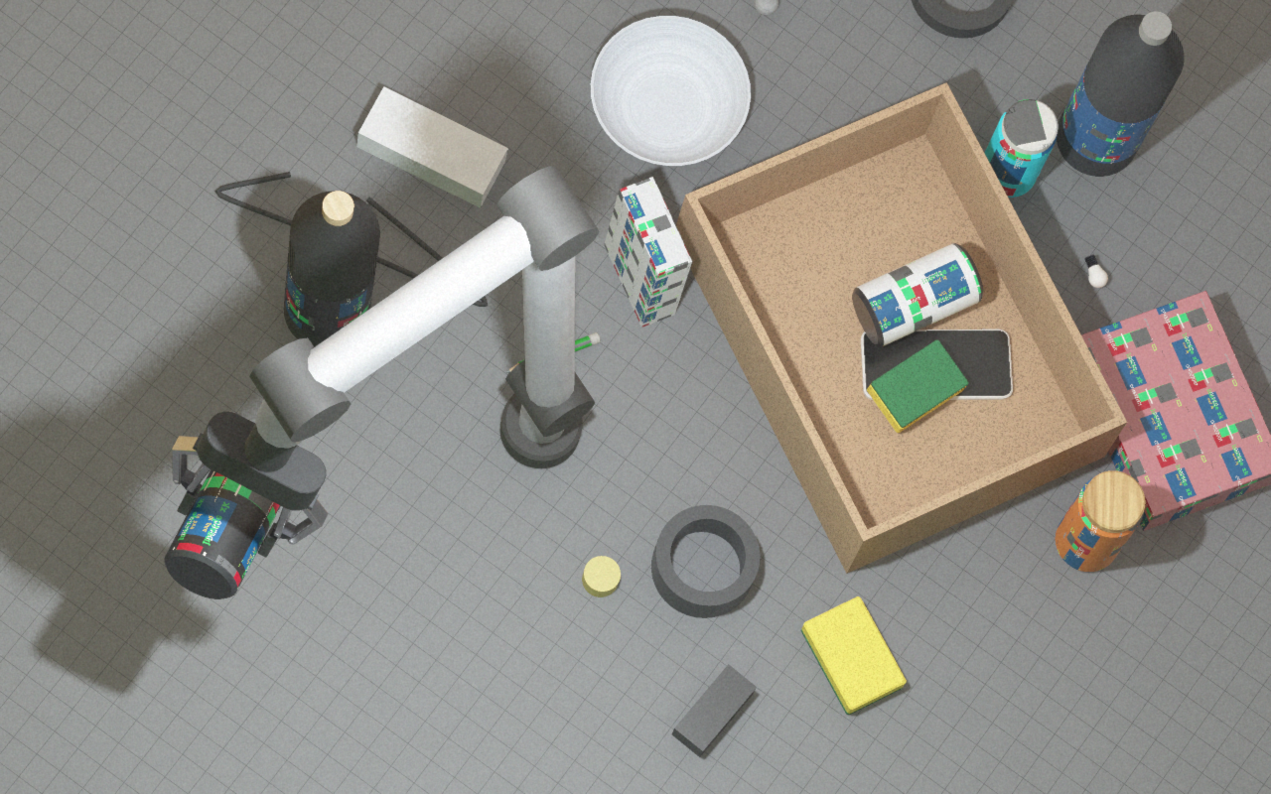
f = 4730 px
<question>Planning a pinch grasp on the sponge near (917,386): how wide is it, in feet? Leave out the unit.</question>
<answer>0.2</answer>
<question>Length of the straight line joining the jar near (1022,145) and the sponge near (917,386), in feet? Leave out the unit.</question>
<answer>0.9</answer>
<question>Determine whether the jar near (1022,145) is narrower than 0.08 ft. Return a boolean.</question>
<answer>False</answer>
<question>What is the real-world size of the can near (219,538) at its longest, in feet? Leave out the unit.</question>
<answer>0.4</answer>
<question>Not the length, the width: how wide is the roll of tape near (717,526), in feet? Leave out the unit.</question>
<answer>0.3</answer>
